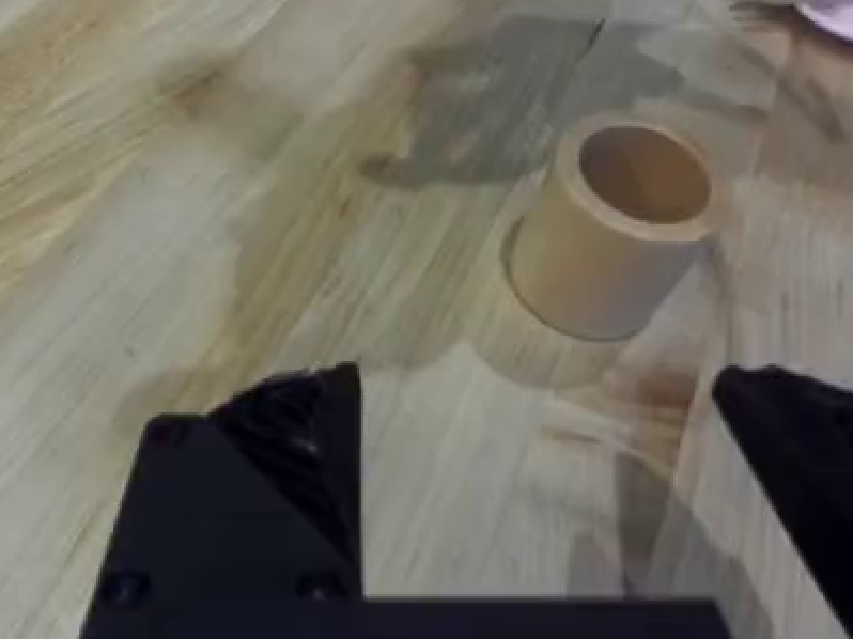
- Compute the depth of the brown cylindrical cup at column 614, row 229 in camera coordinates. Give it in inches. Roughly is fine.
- 10 in
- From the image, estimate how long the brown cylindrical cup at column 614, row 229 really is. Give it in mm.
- 78 mm
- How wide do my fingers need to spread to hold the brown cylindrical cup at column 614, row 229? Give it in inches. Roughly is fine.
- 2 in
